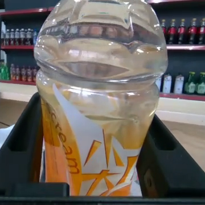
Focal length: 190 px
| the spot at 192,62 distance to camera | 1.86 m |
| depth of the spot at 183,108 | 0.38 m |
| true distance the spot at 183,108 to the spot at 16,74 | 1.88 m |
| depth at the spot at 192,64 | 1.86 m |
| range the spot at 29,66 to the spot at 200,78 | 1.61 m |
